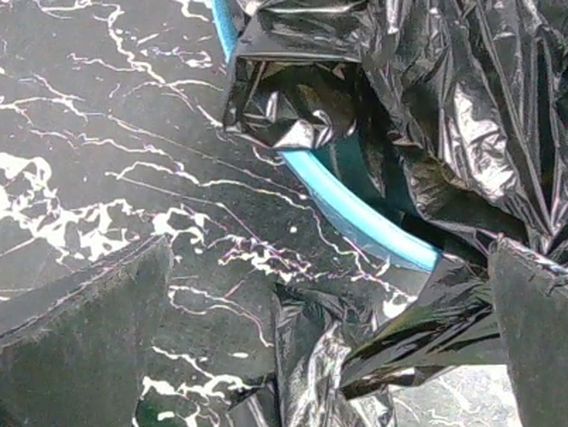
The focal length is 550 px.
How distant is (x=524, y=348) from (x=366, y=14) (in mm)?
100

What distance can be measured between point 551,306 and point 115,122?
0.412 metres

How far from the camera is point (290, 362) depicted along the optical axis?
41.4cm

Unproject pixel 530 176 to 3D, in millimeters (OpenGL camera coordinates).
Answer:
(72, 11, -154)

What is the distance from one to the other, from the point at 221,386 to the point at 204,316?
2.11 inches

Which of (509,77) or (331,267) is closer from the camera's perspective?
(509,77)

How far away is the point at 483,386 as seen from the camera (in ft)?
1.351

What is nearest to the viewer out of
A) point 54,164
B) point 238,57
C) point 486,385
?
point 238,57

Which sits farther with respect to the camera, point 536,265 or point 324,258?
point 324,258

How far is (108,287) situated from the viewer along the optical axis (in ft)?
0.376

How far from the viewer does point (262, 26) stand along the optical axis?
0.148 m

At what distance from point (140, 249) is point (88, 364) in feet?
0.115

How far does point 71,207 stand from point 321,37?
0.353 metres

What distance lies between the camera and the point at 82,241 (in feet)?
1.465

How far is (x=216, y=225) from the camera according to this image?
44.1cm

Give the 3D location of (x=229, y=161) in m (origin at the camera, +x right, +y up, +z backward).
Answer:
(-0.043, 0.042, -0.448)

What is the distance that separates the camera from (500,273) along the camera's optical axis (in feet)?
0.451

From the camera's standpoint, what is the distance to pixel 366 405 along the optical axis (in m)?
0.408

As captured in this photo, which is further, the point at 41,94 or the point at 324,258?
the point at 41,94

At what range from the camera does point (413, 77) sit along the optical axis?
0.544 feet

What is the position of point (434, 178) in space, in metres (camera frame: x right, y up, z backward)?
(0.046, 0.011, -0.165)

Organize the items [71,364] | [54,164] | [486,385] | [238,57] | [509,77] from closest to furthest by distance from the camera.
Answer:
[71,364] → [238,57] → [509,77] → [486,385] → [54,164]

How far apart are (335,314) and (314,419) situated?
2.97 inches
